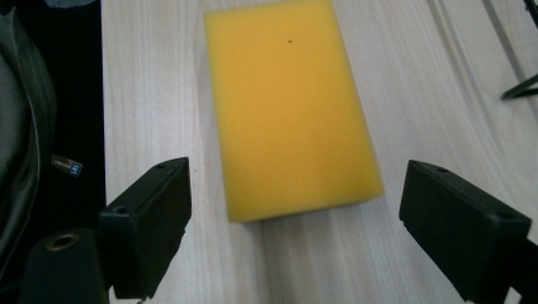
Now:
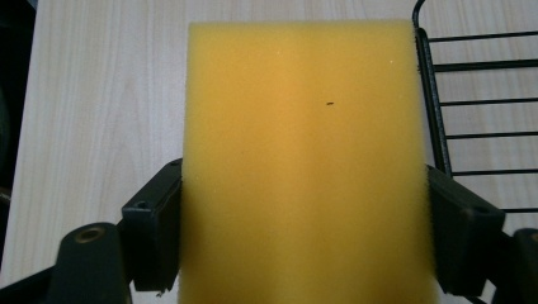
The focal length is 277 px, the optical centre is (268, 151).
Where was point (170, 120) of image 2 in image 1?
hidden
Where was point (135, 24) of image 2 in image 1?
out of view
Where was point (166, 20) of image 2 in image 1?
out of view
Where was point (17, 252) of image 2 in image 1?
[117, 162]
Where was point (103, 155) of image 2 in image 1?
[187, 64]
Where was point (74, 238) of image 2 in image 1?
on the gripper
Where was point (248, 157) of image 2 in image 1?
out of view
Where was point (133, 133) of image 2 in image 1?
hidden
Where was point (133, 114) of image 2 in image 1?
hidden
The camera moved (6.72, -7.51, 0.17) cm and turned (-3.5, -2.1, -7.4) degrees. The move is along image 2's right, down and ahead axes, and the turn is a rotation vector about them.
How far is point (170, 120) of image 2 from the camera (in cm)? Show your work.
Match in image 1: hidden, so can't triangulate
Estimated depth ~ 17.7 cm
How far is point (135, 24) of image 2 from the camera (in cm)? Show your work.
Match in image 1: out of view, so can't triangulate
Estimated depth ~ 19.3 cm
